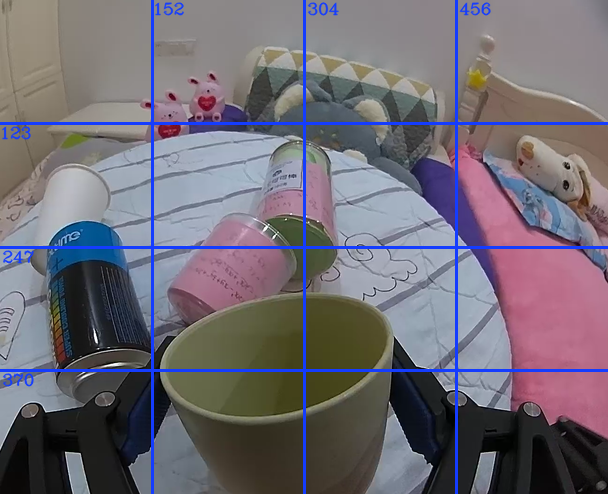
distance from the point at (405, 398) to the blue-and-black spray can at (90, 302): 0.154 m
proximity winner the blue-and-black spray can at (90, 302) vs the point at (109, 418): the point at (109, 418)
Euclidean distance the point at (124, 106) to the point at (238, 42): 0.705 m
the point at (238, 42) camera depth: 0.967 m
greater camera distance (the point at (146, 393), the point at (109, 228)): the point at (109, 228)
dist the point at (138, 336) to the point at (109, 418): 0.080 m
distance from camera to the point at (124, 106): 1.173 m
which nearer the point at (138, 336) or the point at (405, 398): the point at (405, 398)
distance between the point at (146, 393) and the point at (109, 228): 0.153 m
